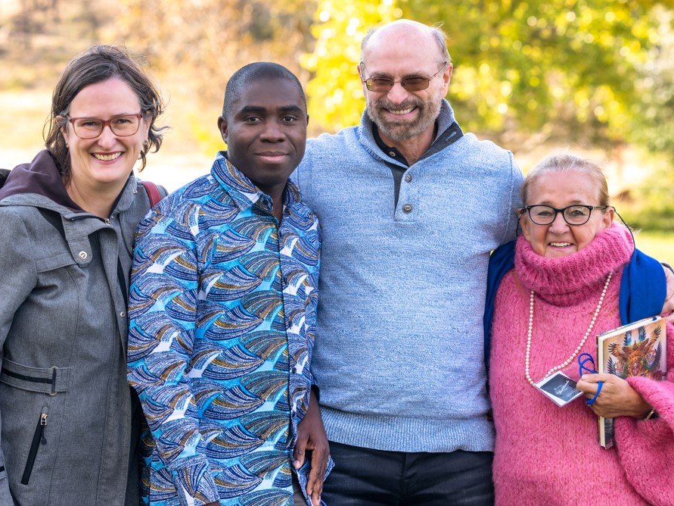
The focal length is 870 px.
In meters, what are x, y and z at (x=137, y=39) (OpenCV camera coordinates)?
(-4.81, -5.13, 20.76)

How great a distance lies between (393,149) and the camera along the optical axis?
11.5ft

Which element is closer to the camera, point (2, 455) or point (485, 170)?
point (2, 455)

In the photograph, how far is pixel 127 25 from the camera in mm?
20556

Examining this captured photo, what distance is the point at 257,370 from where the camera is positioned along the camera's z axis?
2.90 m

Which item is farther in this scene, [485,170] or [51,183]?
[485,170]

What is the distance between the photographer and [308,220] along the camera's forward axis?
3233 mm

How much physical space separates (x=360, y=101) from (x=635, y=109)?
43.7 feet

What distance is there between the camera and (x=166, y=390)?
2.70 metres

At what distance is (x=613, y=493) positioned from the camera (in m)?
3.01

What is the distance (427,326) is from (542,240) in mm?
533

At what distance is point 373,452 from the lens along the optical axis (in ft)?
10.6

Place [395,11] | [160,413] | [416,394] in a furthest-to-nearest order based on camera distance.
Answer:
1. [395,11]
2. [416,394]
3. [160,413]

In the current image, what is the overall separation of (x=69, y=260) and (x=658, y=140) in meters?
20.2

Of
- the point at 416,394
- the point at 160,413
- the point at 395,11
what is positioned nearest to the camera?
the point at 160,413

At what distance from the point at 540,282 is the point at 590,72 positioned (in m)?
11.2

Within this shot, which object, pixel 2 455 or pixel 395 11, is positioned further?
pixel 395 11

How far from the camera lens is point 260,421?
114 inches

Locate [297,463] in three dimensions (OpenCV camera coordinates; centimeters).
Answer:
(-14, 73, 298)

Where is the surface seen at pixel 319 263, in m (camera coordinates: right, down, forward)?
(-0.07, 0.04, 3.35)

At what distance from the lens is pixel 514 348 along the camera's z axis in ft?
10.7

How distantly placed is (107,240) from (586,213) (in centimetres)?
170

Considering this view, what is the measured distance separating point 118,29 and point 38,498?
83.5 feet
